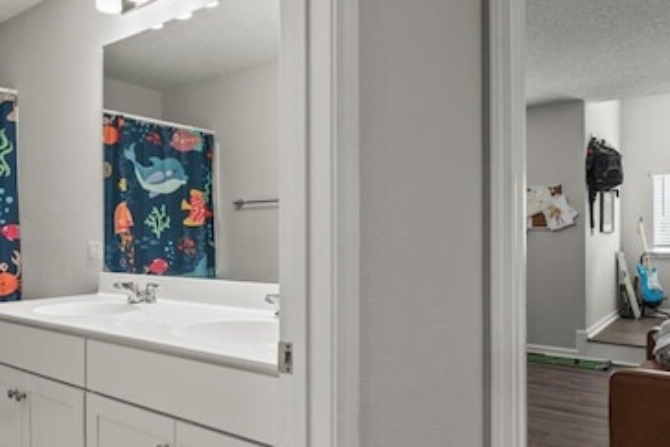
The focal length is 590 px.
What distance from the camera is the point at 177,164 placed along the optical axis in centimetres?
244

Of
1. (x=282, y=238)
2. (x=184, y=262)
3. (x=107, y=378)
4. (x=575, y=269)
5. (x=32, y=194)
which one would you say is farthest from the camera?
(x=575, y=269)

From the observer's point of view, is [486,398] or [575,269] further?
[575,269]

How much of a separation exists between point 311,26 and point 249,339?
104cm

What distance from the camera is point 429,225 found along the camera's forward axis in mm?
1229

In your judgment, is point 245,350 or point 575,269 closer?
point 245,350

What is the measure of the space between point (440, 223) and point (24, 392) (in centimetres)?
148

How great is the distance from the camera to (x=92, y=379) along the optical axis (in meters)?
1.62

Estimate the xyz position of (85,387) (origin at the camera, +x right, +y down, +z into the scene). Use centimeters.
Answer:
(-70, 46, 165)

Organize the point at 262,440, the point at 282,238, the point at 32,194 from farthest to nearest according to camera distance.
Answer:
the point at 32,194
the point at 262,440
the point at 282,238

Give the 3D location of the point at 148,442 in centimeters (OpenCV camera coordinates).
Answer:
(-46, 55, 146)

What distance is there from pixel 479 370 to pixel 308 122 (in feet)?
2.54

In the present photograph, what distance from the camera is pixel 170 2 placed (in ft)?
7.67

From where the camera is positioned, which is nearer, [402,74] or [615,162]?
[402,74]

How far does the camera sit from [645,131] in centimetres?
630

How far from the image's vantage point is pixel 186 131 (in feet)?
7.90

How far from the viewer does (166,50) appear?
95.1 inches

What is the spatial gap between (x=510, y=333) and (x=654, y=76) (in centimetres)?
402

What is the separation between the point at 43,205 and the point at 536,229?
413 cm

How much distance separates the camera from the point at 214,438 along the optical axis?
1.30m

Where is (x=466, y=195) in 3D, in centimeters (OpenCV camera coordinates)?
(31, -6, 136)

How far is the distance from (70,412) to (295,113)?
1226 millimetres

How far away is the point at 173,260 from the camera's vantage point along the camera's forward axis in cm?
241
